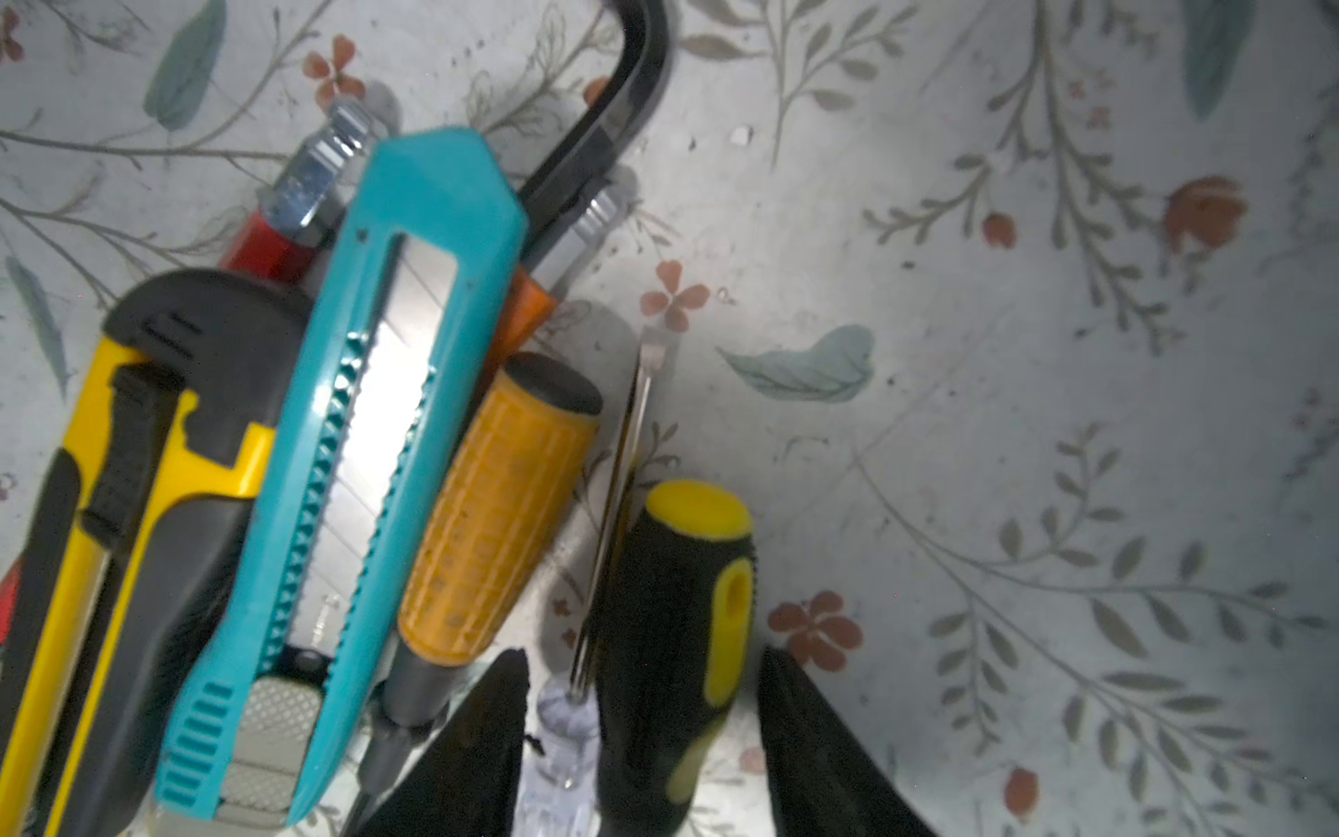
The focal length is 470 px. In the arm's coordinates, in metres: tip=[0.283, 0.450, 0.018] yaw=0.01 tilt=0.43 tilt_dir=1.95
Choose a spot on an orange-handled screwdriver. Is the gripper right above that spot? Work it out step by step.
Orange-handled screwdriver: at (499, 506)
Where the gripper would land: (641, 676)
Gap right in the picture ≈ -0.022 m
Gap up in the picture ≈ 0.036 m
Picture right, in the arm's axes = (cos(yaw), sin(yaw)) = (cos(0.01), sin(0.01)) = (1.000, 0.010)
Picture up, in the arm's axes = (-sin(yaw), cos(yaw)) = (-0.010, 1.000)
Move = gap right × picture right + gap up × picture up = -0.022 × (1.000, 0.010) + 0.036 × (-0.010, 1.000) = (-0.022, 0.036) m
Goal = tip + move = (0.283, 0.450) + (-0.022, 0.036) = (0.261, 0.486) m
Distance to move = √((-0.022)² + 0.036²) = 0.042 m
Lined up (within 0.02 m)? 0.042 ≥ 0.02, so no
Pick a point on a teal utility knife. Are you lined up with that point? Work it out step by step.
Teal utility knife: at (377, 435)
Where the gripper would land: (641, 676)
Gap right in the picture ≈ -0.045 m
Gap up in the picture ≈ 0.047 m
Picture right, in the arm's axes = (cos(yaw), sin(yaw)) = (cos(0.01), sin(0.01)) = (1.000, 0.010)
Picture up, in the arm's axes = (-sin(yaw), cos(yaw)) = (-0.010, 1.000)
Move = gap right × picture right + gap up × picture up = -0.045 × (1.000, 0.010) + 0.047 × (-0.010, 1.000) = (-0.045, 0.047) m
Goal = tip + move = (0.283, 0.450) + (-0.045, 0.047) = (0.238, 0.497) m
Distance to move = √((-0.045)² + 0.047²) = 0.065 m
Lined up (within 0.02 m)? 0.065 ≥ 0.02, so no
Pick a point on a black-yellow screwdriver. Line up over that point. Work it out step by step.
Black-yellow screwdriver: at (674, 616)
Where the gripper would land: (641, 676)
Gap right in the picture ≈ 0.008 m
Gap up in the picture ≈ 0.021 m
Picture right, in the arm's axes = (cos(yaw), sin(yaw)) = (cos(0.01), sin(0.01)) = (1.000, 0.010)
Picture up, in the arm's axes = (-sin(yaw), cos(yaw)) = (-0.010, 1.000)
Move = gap right × picture right + gap up × picture up = 0.008 × (1.000, 0.010) + 0.021 × (-0.010, 1.000) = (0.008, 0.021) m
Goal = tip + move = (0.283, 0.450) + (0.008, 0.021) = (0.291, 0.471) m
Distance to move = √(0.008² + 0.021²) = 0.022 m
Lined up to begin with (within 0.02 m)? 0.022 ≥ 0.02, so no
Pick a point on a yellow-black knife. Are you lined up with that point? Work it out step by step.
Yellow-black knife: at (145, 471)
Where the gripper would land: (641, 676)
Gap right in the picture ≈ -0.087 m
Gap up in the picture ≈ 0.041 m
Picture right, in the arm's axes = (cos(yaw), sin(yaw)) = (cos(0.01), sin(0.01)) = (1.000, 0.010)
Picture up, in the arm's axes = (-sin(yaw), cos(yaw)) = (-0.010, 1.000)
Move = gap right × picture right + gap up × picture up = -0.087 × (1.000, 0.010) + 0.041 × (-0.010, 1.000) = (-0.087, 0.040) m
Goal = tip + move = (0.283, 0.450) + (-0.087, 0.040) = (0.196, 0.490) m
Distance to move = √((-0.087)² + 0.040²) = 0.096 m
Lined up (within 0.02 m)? 0.096 ≥ 0.02, so no
